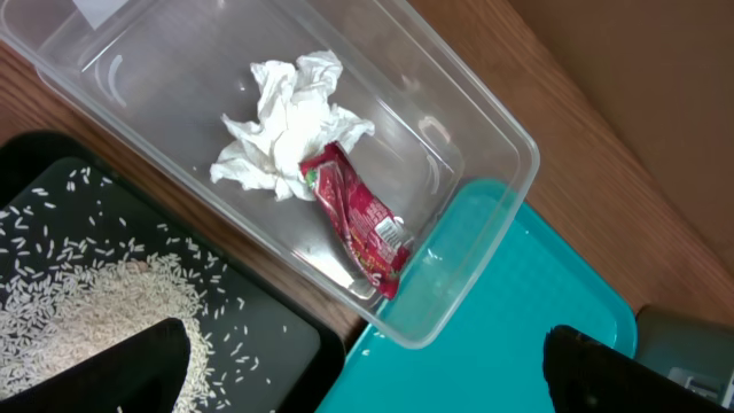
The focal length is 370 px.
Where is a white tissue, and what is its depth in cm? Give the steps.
Pixel: (302, 125)
Endpoints: (277, 200), (318, 51)
Apparent span = √((318 - 277)² + (200 - 51)²) = 155 px
Actual span ≈ 12.6 cm
Distance = focal length × actual span / apparent span = 370 × 12.6 / 155 = 30.1 cm
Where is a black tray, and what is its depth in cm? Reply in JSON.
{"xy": [299, 353], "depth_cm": 31.7}
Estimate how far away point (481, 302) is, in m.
0.39
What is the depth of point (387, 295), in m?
0.32
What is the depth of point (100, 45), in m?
0.28
